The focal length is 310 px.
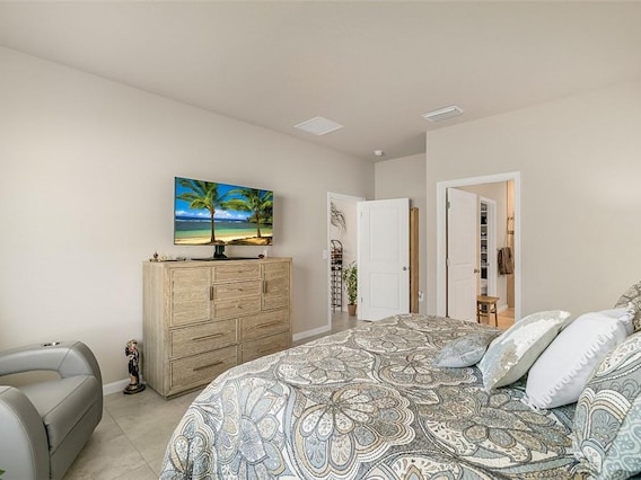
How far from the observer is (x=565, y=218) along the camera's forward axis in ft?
10.2

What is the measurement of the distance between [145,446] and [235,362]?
108cm

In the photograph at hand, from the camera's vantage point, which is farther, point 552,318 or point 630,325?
point 552,318

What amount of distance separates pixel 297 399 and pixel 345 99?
2.82m

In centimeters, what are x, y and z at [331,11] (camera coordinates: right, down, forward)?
(7, -142, 193)

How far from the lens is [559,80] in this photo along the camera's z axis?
2725mm

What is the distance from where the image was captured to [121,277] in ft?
9.46

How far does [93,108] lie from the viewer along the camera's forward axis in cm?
273

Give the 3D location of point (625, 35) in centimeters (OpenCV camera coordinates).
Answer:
(214, -144, 213)

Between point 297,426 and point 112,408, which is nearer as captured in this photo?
point 297,426

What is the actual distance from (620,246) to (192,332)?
3984mm

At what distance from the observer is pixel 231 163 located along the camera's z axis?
368 centimetres

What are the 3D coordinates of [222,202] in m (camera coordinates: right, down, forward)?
(-1.05, -0.41, 3.37)

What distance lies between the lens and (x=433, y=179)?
13.2ft

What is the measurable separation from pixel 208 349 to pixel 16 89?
2564 mm

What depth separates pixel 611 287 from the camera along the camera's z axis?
2845 millimetres

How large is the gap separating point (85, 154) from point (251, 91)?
1542 millimetres

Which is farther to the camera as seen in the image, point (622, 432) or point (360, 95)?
point (360, 95)

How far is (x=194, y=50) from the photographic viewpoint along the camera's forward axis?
2.35m

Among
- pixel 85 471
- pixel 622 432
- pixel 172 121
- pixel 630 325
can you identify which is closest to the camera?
pixel 622 432

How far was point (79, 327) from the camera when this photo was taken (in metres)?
2.67

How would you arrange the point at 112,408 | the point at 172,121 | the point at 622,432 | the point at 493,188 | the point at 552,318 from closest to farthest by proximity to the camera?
the point at 622,432, the point at 552,318, the point at 112,408, the point at 172,121, the point at 493,188

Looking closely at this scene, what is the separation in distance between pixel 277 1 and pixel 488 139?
9.21ft
